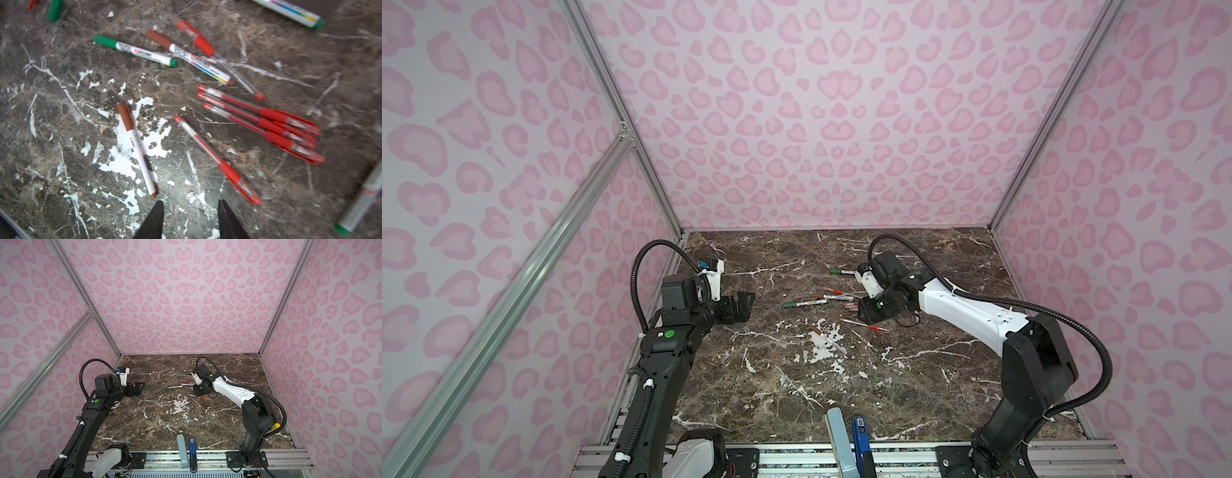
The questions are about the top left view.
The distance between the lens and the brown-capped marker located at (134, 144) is 0.198 m.
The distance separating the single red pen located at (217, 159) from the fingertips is 0.091 m.
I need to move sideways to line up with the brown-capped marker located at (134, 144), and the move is 0.079 m left.
